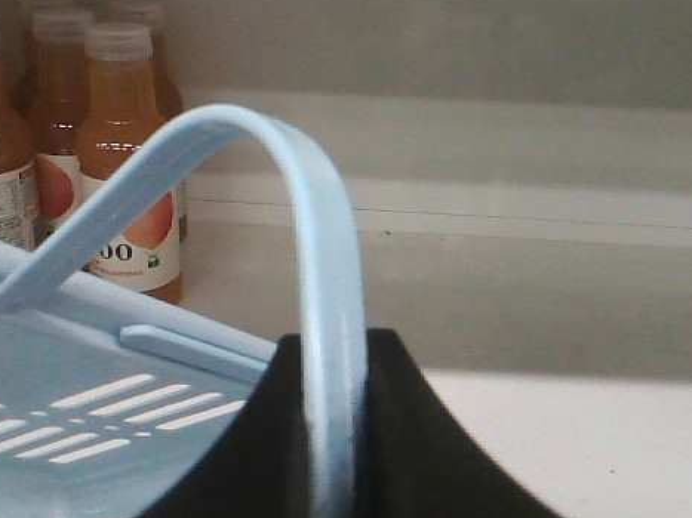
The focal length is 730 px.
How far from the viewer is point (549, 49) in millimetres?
595

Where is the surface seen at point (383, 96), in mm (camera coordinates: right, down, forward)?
(31, -139, 618)

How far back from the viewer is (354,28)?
59.1cm

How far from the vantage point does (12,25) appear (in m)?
0.567

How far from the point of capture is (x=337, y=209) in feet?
0.353

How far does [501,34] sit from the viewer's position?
59.0 cm

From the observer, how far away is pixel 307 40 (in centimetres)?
59.7

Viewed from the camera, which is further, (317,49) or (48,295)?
(317,49)

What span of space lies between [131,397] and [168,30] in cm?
44.6

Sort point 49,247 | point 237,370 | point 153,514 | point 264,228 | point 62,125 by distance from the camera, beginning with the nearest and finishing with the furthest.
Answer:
point 153,514 → point 49,247 → point 237,370 → point 62,125 → point 264,228

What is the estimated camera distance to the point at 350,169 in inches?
25.45

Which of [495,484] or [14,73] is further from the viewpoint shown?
[14,73]

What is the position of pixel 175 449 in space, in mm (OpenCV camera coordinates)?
(-60, 66, 263)

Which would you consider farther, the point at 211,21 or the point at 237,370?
the point at 211,21

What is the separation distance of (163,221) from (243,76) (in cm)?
17.7

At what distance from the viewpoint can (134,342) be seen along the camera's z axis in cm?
19.2

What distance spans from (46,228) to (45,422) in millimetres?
341

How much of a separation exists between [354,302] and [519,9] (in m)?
0.540

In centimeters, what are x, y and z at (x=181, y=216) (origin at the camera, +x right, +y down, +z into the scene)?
(-12.5, -3.2, 55.6)

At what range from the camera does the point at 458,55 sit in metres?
0.599

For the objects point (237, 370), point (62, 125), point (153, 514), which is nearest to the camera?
point (153, 514)

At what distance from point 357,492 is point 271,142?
5.1 cm

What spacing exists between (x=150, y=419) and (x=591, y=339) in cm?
38.2
